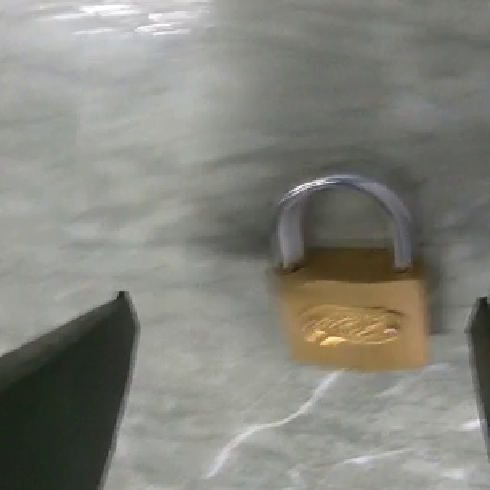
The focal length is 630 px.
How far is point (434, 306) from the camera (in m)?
0.161
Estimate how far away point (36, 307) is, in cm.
19.0
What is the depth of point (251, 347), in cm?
18.5
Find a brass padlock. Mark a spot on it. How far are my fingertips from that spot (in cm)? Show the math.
Where the fingertips would meet: pixel (299, 316), depth ~ 14.9 cm
Brass padlock: pixel (354, 304), depth ~ 15.0 cm
Forward = object depth - fingertip depth = 15.0 - 14.9 = 0.1 cm
Right of the fingertips ~ 1.3 cm
Down from the fingertips ~ -0.3 cm
Straight-line distance = sqrt(forward**2 + right**2 + down**2) = sqrt(0.1**2 + 1.3**2 + (-0.3)**2) = 1.3 cm
